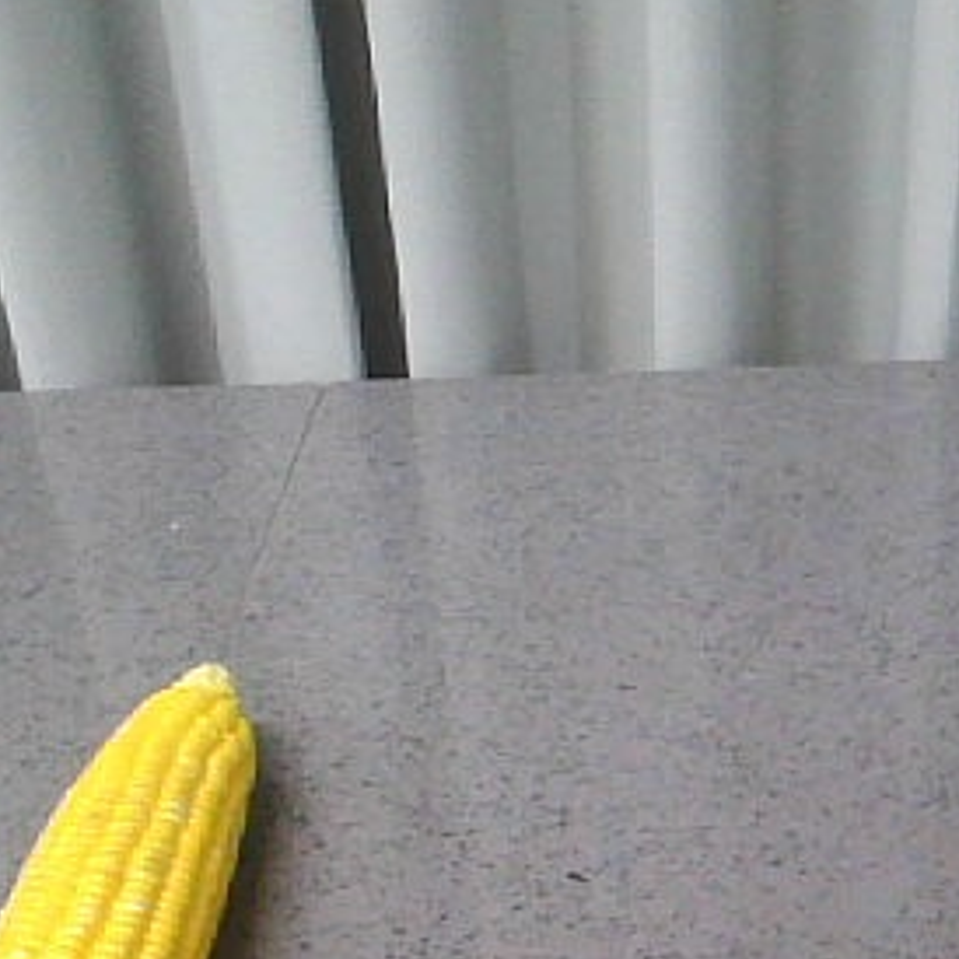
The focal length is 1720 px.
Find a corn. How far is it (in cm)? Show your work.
Location: (110, 915)
Opposite edges: (25, 866), (208, 953)
Apparent span = √((208 − 25)² + (953 − 866)²) = 203 px
Real span ≈ 4.7 cm
Depth = focal length × real span / apparent span = 1720 × 4.7 / 203 = 39.8 cm
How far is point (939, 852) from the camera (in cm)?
47.4
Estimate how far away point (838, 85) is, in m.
0.74
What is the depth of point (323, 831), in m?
0.49
